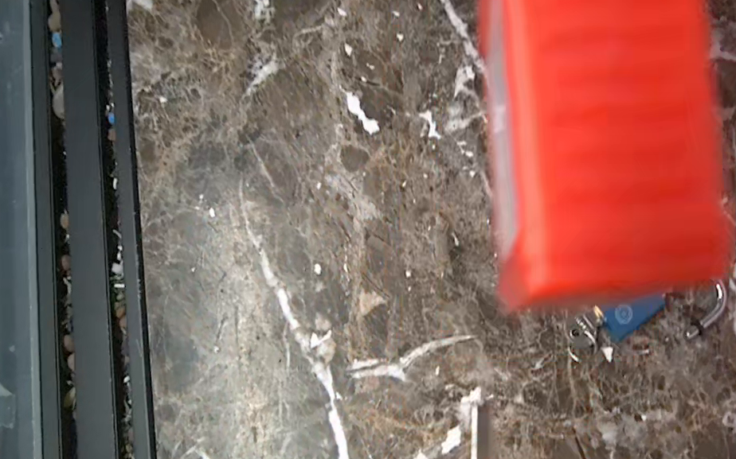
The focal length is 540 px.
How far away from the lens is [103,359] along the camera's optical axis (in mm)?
331

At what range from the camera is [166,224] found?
13.84 inches

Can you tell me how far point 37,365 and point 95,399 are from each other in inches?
1.47

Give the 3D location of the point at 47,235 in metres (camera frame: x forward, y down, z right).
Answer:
(0.360, 0.008, -0.181)

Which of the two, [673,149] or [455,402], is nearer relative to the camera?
[673,149]

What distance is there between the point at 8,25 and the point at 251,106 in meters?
0.163

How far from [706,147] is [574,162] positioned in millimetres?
13

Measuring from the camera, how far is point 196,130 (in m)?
0.369

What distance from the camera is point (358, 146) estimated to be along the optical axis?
0.347 meters

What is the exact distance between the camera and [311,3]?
38.6cm

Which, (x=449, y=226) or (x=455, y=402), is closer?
(x=455, y=402)

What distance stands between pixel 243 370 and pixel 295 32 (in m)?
0.203

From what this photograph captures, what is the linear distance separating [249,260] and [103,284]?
0.084 metres

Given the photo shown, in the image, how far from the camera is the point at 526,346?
0.948ft

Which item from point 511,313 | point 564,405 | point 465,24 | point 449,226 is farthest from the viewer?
point 465,24

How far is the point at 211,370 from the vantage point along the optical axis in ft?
1.042

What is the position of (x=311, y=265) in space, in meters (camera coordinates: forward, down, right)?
(0.327, 0.022, -0.030)

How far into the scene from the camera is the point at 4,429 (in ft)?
1.061

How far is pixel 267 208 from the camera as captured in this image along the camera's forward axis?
34.4cm

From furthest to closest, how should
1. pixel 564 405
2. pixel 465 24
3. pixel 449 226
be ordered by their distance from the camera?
pixel 465 24 → pixel 449 226 → pixel 564 405

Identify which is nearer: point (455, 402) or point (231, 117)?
point (455, 402)

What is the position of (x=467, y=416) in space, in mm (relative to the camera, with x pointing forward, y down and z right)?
(283, 97, 56)

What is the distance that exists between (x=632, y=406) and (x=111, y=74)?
14.59 inches
